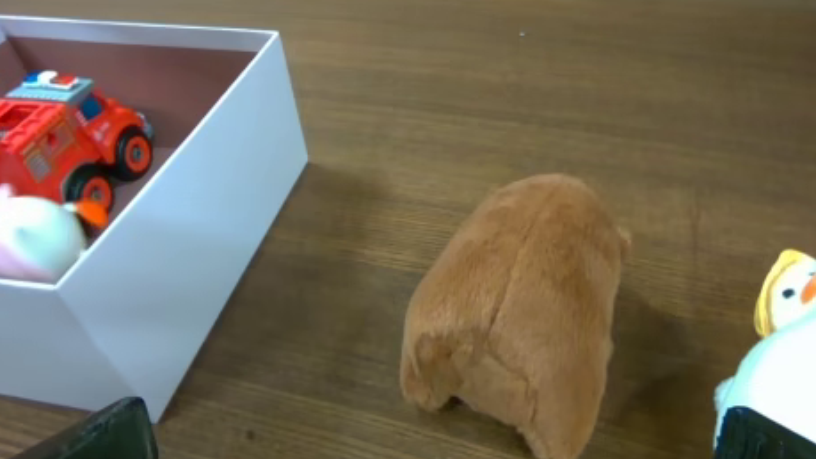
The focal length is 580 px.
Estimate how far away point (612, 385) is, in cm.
25.8
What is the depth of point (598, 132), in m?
0.399
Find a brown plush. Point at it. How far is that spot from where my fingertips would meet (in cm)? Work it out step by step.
Where the fingertips would meet: at (443, 428), depth ≈ 9.5 cm
Brown plush: at (507, 340), depth ≈ 19.5 cm
Ahead = object depth − fingertip depth = 19.5 − 9.5 = 10.0 cm
Right of the fingertips ≈ 2.2 cm
Down from the fingertips ≈ 0.7 cm
Total distance = √(ahead² + right² + down²) = √(10.0² + 2.2² + 0.7²) = 10.3 cm
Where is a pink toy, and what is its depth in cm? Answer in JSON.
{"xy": [20, 237], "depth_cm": 27.2}
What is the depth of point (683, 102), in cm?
42.5
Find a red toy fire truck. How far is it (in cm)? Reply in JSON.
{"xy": [56, 139], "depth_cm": 31.0}
